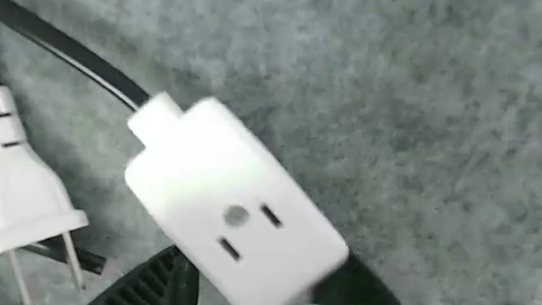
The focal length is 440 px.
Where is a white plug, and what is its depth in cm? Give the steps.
Position in the image: (217, 192)
Edge pixels: (142, 107), (304, 290)
Apparent size = sqrt((304 - 142)^2 + (290 - 107)^2) = 244 px
Real size: about 5.4 cm
Depth = focal length * real size / apparent size = 440 * 5.4 / 244 = 9.7 cm
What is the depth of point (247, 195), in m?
0.096
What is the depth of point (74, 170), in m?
0.118
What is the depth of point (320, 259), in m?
0.099
